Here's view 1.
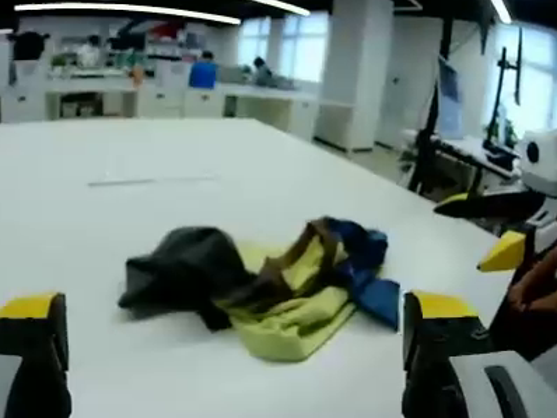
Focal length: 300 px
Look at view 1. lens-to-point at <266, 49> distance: 16.9 ft
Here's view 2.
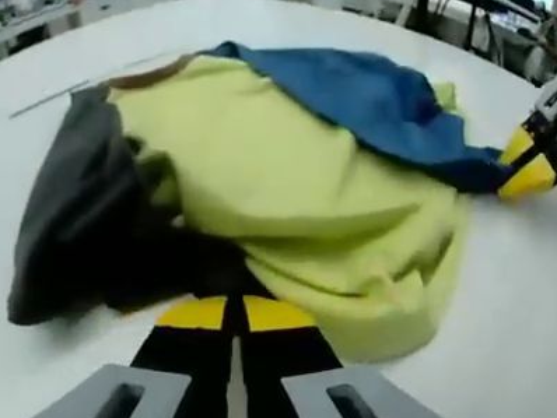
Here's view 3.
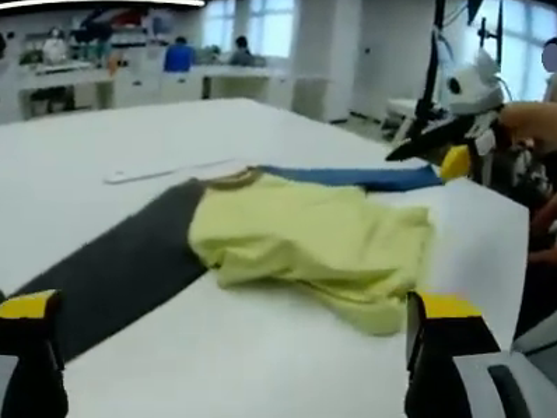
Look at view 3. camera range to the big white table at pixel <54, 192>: 1.2 ft
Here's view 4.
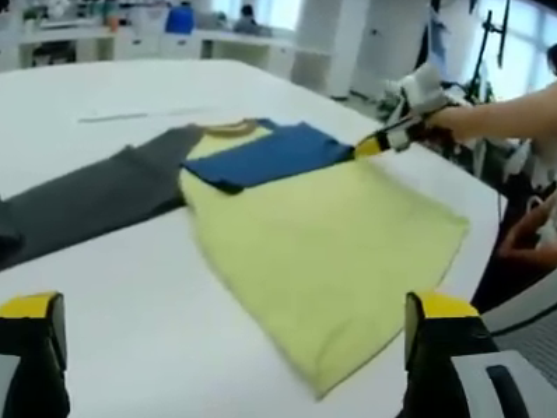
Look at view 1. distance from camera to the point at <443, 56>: 2.4 ft
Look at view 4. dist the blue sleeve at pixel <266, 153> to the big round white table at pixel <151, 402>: 1.2 ft
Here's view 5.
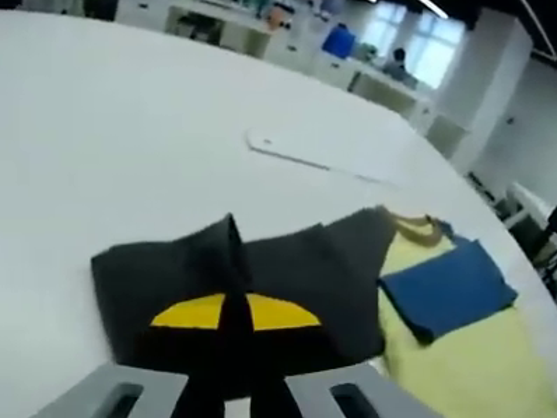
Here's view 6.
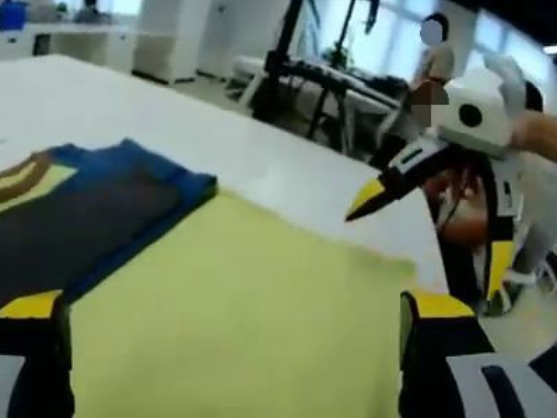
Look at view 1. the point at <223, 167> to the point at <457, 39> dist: 15.3 ft
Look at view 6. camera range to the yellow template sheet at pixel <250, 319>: 0.6 ft
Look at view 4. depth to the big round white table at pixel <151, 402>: 0.5 ft
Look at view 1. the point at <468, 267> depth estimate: 1.4 ft
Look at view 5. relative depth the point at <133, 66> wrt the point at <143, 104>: 0.3 ft
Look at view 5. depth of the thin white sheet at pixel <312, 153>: 1.5 ft
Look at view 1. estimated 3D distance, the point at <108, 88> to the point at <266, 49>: 13.1 ft
